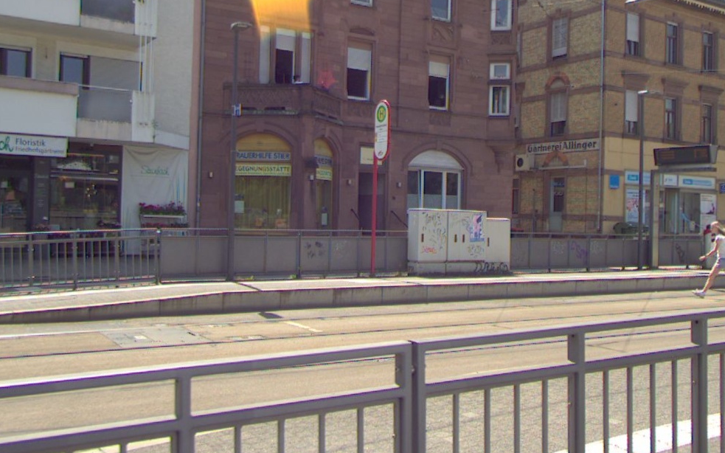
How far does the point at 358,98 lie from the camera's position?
26763 millimetres

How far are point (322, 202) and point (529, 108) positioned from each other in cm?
1611

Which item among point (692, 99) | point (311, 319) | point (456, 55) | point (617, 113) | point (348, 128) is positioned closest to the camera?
point (311, 319)

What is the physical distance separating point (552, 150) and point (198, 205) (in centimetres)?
1990

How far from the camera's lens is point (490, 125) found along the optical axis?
29.9 m

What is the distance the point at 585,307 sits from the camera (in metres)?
12.5

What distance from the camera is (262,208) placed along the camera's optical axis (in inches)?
968

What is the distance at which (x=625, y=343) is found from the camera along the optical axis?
906cm

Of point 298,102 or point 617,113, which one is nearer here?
point 298,102

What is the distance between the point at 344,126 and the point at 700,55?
902 inches

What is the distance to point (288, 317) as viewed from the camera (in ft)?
33.2

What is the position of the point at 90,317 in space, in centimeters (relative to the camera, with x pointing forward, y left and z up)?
(974, 367, -118)

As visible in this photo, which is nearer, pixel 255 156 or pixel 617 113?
pixel 255 156

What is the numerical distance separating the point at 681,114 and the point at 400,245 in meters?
27.1

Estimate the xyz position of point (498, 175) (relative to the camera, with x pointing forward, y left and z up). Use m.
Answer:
(30.58, -5.71, 2.05)

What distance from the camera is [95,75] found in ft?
71.2

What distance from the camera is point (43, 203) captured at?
20.9 meters

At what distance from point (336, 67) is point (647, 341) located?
1884 centimetres

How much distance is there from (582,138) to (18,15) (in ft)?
82.8

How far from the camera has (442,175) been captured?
1157 inches

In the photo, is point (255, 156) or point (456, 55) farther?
point (456, 55)

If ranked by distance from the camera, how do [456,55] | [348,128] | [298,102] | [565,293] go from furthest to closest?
[456,55]
[348,128]
[298,102]
[565,293]

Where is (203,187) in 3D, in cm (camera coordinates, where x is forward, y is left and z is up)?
(2365, 522, 125)
